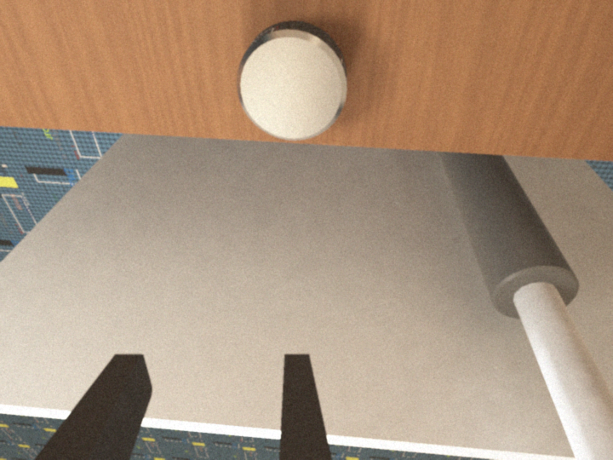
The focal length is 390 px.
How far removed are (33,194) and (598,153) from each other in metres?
1.516

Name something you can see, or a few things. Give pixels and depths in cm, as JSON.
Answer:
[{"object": "can", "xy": [293, 81], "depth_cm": 29.4}]

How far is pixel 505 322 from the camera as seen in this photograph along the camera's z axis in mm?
525

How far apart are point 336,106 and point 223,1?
0.377ft

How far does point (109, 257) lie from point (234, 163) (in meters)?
0.321

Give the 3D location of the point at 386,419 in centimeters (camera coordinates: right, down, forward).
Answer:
(8.6, 20.4, 42.3)

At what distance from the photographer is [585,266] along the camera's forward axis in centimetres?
61.0

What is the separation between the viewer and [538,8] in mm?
282

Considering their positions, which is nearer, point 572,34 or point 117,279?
point 572,34

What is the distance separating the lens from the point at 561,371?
35.0cm

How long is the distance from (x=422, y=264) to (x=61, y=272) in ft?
1.766

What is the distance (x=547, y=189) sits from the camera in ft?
2.533

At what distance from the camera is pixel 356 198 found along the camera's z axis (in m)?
0.734

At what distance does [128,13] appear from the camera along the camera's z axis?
305mm

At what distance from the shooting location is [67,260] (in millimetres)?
596

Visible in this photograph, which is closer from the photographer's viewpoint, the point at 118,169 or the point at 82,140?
the point at 118,169

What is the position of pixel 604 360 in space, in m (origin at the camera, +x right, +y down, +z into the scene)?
(0.367, 0.161, 0.484)

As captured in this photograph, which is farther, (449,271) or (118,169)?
(118,169)
